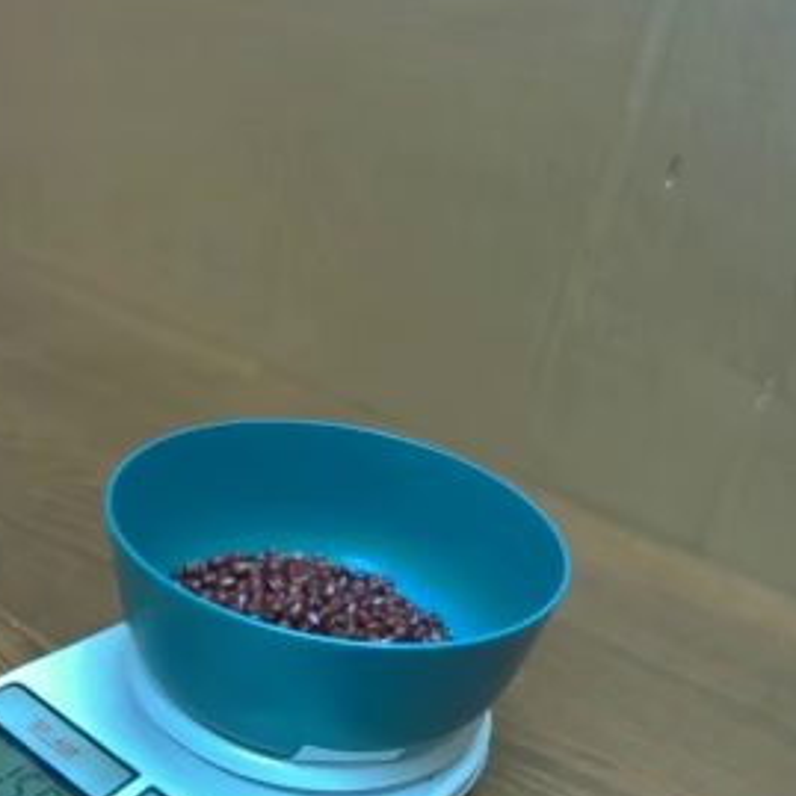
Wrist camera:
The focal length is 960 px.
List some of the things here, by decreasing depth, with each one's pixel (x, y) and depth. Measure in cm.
- teal bowl: [460, 540]; 41.2 cm
- red bean: [288, 590]; 36.9 cm

